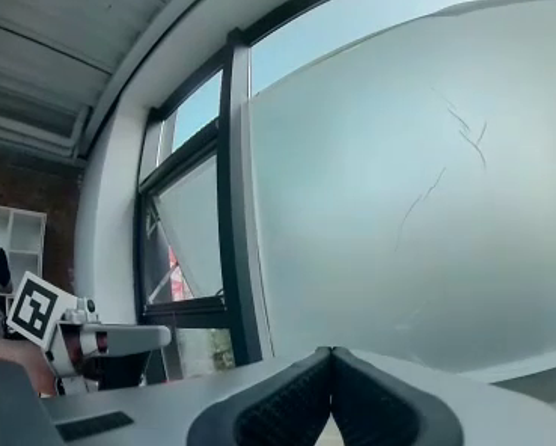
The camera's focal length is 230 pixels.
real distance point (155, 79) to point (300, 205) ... 150.9 cm.
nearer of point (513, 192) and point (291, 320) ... Point (513, 192).
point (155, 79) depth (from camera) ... 145.6 cm.
